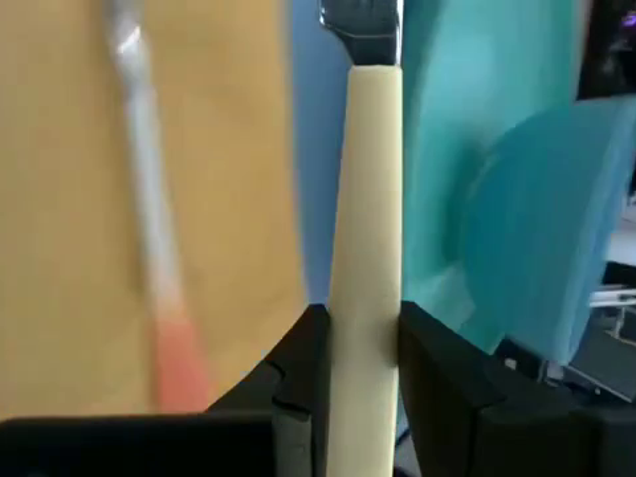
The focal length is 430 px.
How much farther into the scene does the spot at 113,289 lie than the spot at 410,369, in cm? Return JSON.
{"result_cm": 3.0}
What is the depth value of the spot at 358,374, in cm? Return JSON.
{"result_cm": 9.4}
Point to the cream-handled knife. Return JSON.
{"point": [363, 227]}
